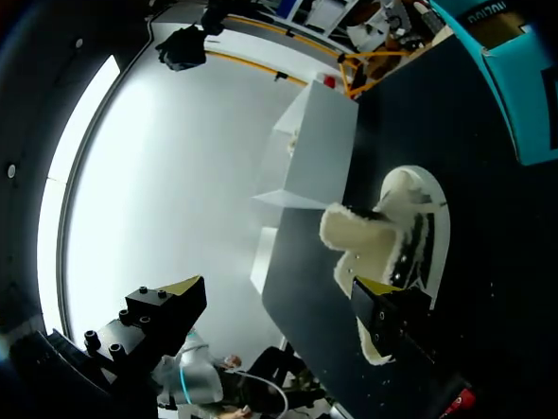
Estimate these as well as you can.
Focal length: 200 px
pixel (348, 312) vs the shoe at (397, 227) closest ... shoe at (397, 227)
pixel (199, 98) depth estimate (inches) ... 60.6
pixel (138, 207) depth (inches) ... 54.2
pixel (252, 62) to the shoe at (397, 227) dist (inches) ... 58.7
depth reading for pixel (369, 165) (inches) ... 14.5
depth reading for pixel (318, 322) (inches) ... 14.8
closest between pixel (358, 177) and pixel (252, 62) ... pixel (358, 177)
